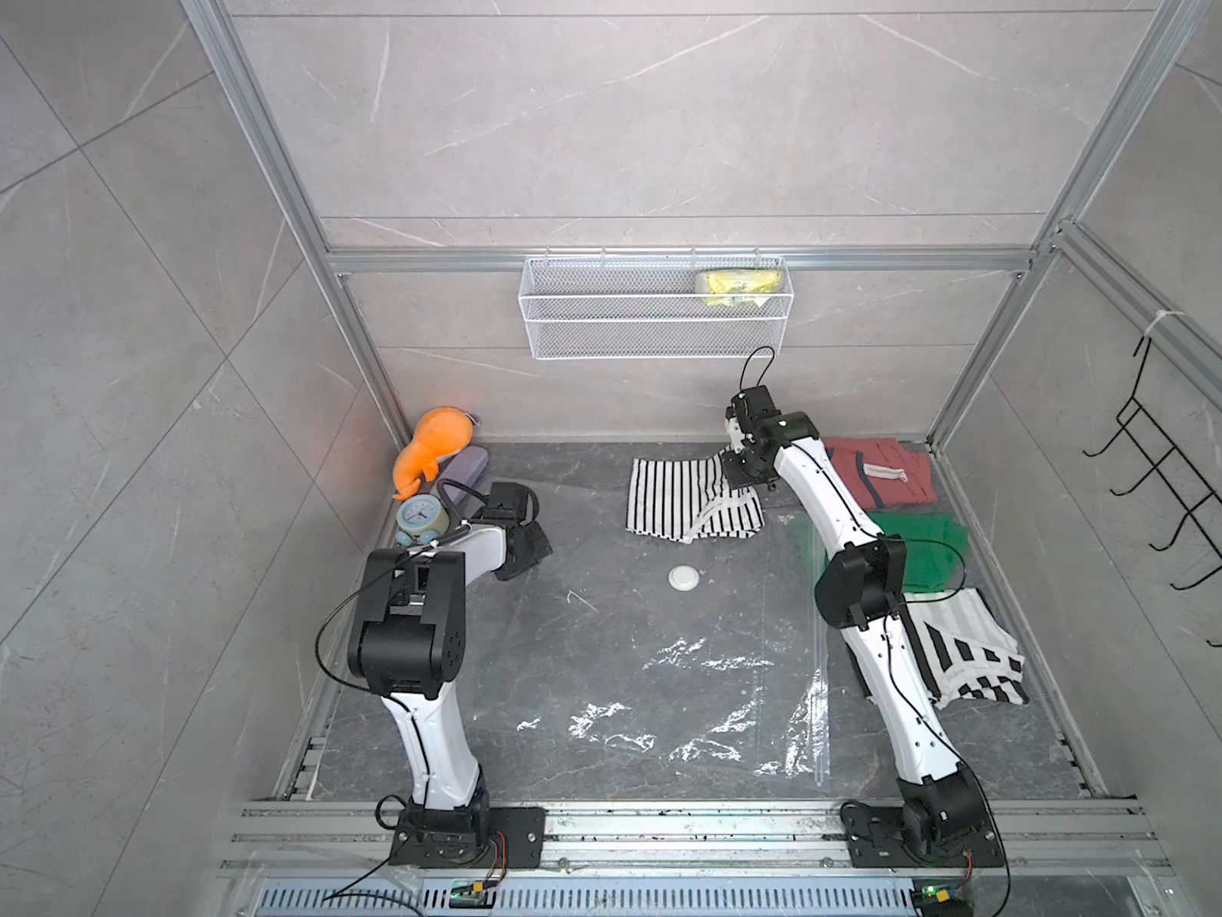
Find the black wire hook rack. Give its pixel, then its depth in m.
(1198, 502), 0.686 m
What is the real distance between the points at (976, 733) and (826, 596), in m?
0.37
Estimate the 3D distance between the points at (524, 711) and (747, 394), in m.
0.60
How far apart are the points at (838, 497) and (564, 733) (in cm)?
52.8
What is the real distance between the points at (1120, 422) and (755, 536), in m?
0.56
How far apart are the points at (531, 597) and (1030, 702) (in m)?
0.82
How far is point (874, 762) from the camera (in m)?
0.81
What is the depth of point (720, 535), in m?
1.04
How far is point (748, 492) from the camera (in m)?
1.03
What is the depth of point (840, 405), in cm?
120.1
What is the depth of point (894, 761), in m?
0.70
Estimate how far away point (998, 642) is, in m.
0.92
